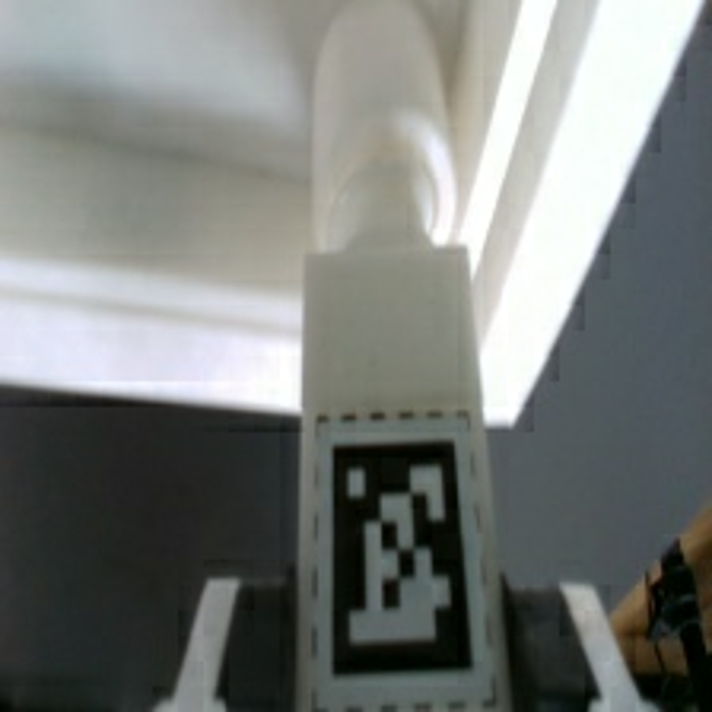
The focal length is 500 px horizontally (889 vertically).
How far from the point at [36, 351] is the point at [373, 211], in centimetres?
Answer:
Around 9.7 centimetres.
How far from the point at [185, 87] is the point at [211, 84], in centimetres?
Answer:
Around 0.7 centimetres.
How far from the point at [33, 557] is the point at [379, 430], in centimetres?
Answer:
Around 23.6 centimetres.
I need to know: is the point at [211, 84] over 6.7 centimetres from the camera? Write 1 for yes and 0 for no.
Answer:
1
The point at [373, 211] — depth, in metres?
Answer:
Approximately 0.090 metres.
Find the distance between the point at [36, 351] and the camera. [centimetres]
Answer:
Estimated at 13.1 centimetres.
